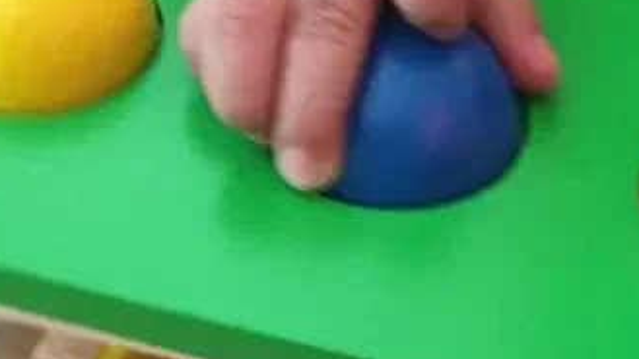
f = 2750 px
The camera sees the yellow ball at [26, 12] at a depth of four hundred ninety-two millimetres.
